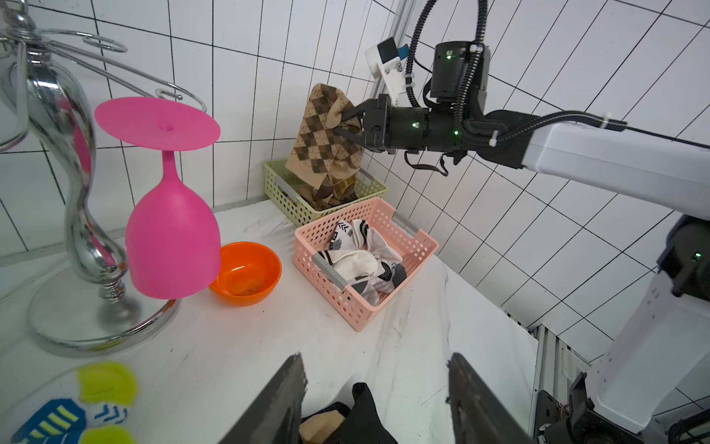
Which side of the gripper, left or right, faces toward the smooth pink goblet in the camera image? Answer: left
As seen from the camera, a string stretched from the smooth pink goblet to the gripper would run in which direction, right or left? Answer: right
